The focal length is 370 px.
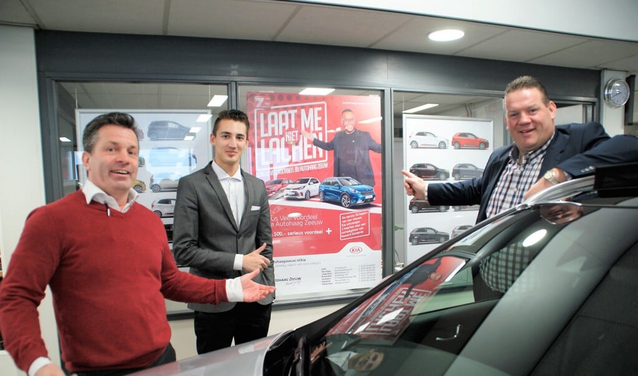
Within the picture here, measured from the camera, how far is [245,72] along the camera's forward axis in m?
3.12

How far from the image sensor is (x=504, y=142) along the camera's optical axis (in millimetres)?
3984

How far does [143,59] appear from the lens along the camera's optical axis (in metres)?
2.90

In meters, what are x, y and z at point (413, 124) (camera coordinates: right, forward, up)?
(0.95, 3.71, 0.63)

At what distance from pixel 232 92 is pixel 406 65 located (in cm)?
168

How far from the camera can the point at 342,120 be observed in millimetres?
3475

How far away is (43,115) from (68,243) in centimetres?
203

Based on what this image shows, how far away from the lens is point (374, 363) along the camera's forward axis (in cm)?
105

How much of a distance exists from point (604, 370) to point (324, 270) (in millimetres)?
2737

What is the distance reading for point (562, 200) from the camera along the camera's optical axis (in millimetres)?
1144

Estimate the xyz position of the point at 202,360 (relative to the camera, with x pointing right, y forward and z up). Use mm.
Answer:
(-390, 1238, -577)

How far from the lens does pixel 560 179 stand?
1.37m

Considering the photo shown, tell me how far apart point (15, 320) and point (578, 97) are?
17.1ft

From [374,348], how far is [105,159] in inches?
45.6

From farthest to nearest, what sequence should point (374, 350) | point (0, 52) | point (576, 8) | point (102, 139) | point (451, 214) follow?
point (451, 214) > point (576, 8) > point (0, 52) > point (102, 139) > point (374, 350)

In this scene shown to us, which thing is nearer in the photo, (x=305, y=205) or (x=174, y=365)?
(x=174, y=365)

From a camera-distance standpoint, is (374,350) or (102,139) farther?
(102,139)

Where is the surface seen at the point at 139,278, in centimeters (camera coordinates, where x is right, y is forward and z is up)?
(-66, 137, -34)

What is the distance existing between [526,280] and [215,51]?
9.26ft

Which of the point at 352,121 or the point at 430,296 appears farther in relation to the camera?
the point at 352,121

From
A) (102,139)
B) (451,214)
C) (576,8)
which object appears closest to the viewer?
(102,139)

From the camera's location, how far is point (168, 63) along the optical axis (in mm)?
2951

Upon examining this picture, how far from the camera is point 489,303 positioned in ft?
3.84
